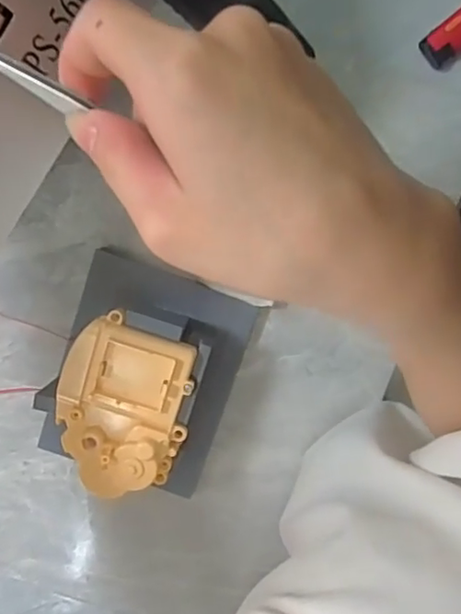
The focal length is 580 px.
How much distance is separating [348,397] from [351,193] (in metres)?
0.244

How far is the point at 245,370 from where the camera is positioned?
1.235ft

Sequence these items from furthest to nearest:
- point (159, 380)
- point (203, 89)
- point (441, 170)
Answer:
point (441, 170) → point (159, 380) → point (203, 89)

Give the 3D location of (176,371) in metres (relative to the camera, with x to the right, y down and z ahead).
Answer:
(-0.030, 0.037, 0.317)

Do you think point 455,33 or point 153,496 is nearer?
point 455,33

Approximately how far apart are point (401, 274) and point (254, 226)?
4.5 centimetres

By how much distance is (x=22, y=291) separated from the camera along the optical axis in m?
0.376

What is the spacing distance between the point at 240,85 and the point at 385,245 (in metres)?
0.056

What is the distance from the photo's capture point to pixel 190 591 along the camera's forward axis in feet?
1.301

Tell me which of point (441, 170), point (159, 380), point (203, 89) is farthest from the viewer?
point (441, 170)

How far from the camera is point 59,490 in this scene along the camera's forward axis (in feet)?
1.280

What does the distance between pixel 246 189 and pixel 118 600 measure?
1.169 ft

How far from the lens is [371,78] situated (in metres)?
0.356

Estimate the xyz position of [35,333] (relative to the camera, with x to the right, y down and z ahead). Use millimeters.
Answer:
(-129, 18, 378)

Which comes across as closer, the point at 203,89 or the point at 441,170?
the point at 203,89

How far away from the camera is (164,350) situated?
31.6 cm

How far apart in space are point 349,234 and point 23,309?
0.919ft

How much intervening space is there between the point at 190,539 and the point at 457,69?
0.342 metres

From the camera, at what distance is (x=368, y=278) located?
159mm

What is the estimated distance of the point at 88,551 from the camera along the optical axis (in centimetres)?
39.4

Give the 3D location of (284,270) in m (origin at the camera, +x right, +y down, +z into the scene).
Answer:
(0.015, -0.009, 0.157)

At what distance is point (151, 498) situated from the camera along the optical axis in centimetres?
38.3
